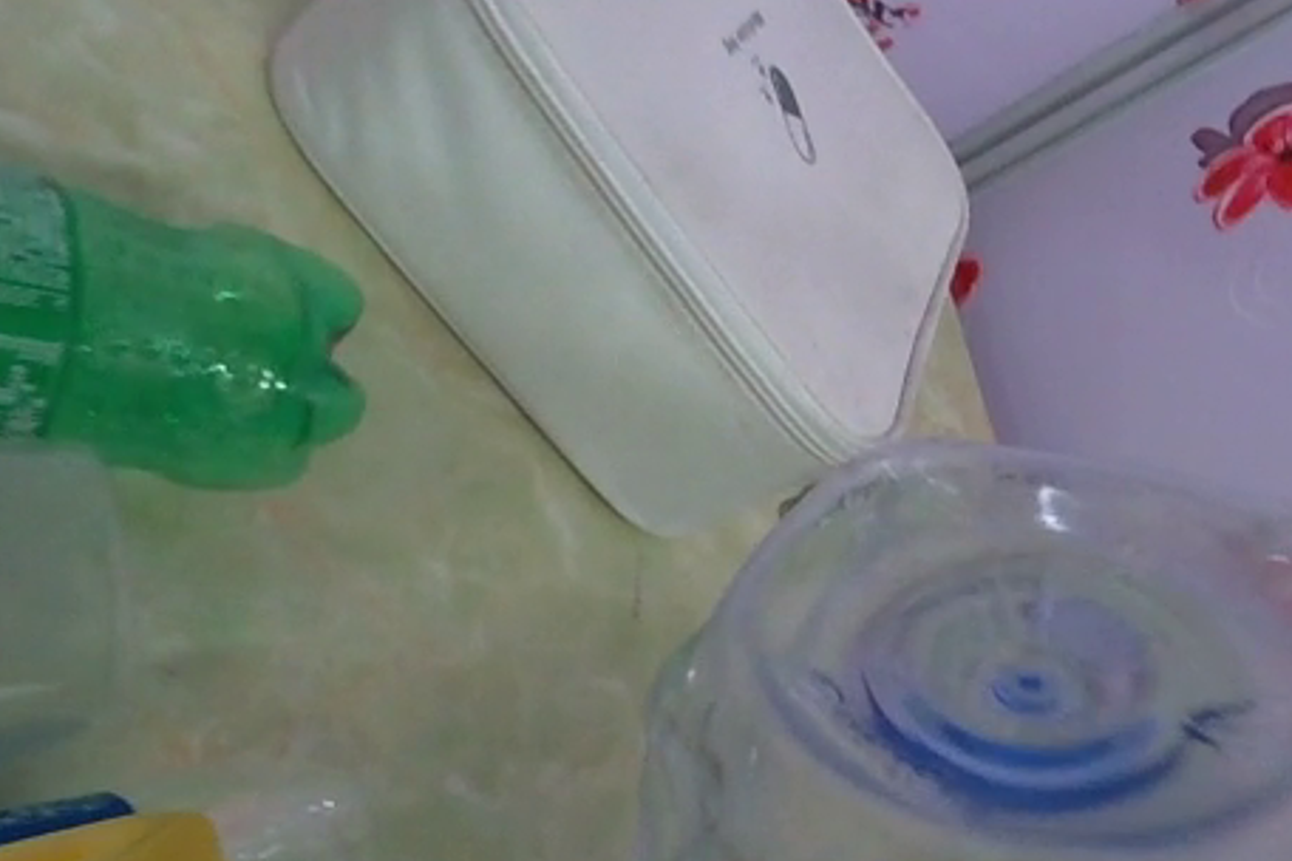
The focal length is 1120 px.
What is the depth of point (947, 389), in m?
0.686
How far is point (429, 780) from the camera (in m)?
0.300
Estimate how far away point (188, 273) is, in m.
0.233
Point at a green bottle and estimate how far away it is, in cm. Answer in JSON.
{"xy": [24, 307], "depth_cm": 20.0}
